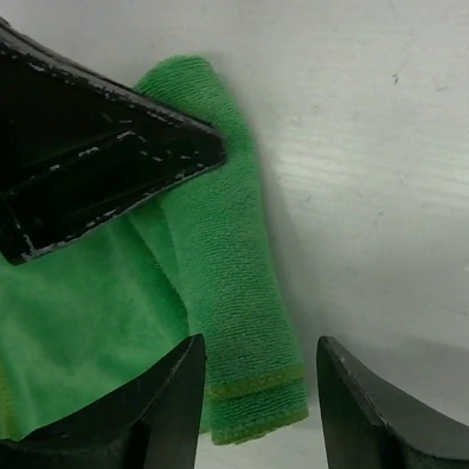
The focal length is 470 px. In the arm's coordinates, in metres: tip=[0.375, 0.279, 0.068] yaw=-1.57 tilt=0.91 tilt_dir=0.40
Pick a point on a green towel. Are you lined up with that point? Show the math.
Green towel: at (63, 326)
Spot straight below the gripper: (296, 334)
Gap right in the image ≈ -0.128 m
Gap up in the image ≈ -0.005 m
Image right, in the arm's axes = (cos(yaw), sin(yaw)) = (cos(-1.57), sin(-1.57)) = (0.001, -1.000)
Image up, in the arm's axes = (-sin(yaw), cos(yaw)) = (1.000, 0.001)
Move = gap right × image right + gap up × image up = -0.128 × (0.001, -1.000) + (-0.005) × (1.000, 0.001) = (-0.005, 0.128) m
New position = tip + move = (0.375, 0.279) + (-0.005, 0.128) = (0.370, 0.407) m
Length of the move = √((-0.005)² + 0.128²) = 0.128 m
Lined up (within 0.02 m)? 0.128 ≥ 0.02, so no
